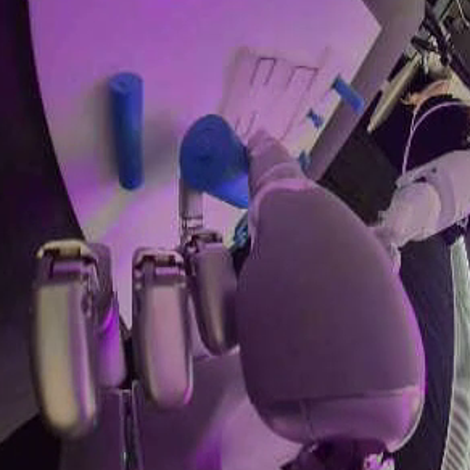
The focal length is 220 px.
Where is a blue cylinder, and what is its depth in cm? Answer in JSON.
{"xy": [126, 90], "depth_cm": 7.1}
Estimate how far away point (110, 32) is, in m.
0.06
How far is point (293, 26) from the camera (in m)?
0.13
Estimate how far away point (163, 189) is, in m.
0.16
